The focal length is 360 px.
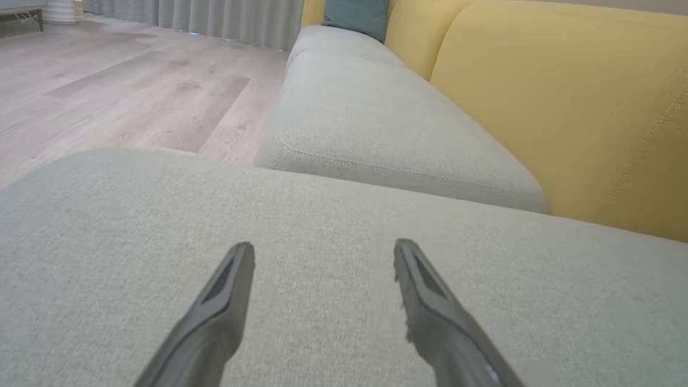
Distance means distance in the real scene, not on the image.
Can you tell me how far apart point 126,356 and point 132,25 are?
3.82m

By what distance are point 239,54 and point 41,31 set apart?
54.08 inches

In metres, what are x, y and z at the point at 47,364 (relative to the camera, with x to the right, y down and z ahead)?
(-0.164, 0.094, 0.175)

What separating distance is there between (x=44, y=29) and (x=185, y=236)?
311.6 cm

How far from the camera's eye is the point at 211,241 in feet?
0.94

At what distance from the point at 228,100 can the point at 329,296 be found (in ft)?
5.84

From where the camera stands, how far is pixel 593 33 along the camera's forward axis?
0.76 m

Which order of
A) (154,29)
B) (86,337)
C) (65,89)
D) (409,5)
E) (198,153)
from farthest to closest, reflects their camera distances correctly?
(154,29)
(409,5)
(65,89)
(198,153)
(86,337)

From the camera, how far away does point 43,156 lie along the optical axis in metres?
1.01

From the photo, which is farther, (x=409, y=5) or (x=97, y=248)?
(x=409, y=5)

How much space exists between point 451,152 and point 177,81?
5.808 ft

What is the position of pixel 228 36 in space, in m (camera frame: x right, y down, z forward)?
(-1.120, -1.519, 3.461)

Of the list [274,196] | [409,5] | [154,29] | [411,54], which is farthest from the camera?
[154,29]

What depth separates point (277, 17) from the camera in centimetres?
342.8

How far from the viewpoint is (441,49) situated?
1.57 meters

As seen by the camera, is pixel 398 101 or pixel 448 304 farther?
pixel 398 101

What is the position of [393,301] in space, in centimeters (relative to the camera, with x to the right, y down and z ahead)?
(3.7, 8.3, 26.9)

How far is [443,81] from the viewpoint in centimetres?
146.0

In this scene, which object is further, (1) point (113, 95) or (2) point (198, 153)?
(1) point (113, 95)

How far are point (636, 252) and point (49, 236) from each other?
628mm

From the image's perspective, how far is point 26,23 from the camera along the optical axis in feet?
7.99

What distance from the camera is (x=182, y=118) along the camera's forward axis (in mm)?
1502

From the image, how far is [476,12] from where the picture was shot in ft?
4.39
